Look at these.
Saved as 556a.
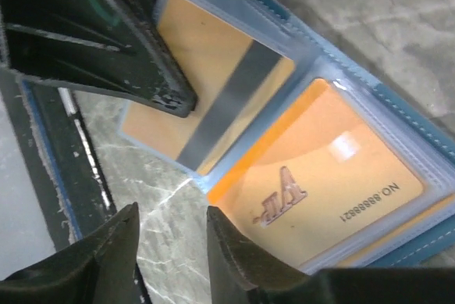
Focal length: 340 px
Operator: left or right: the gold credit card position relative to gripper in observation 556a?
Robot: right
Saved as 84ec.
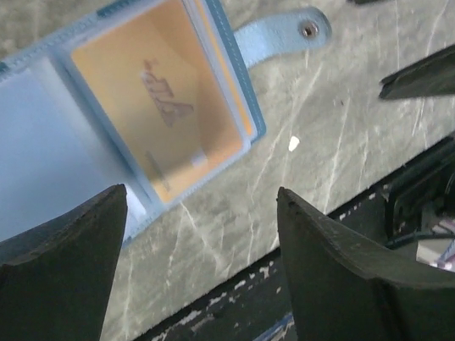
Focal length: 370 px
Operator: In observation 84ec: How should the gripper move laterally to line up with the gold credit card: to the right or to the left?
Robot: left
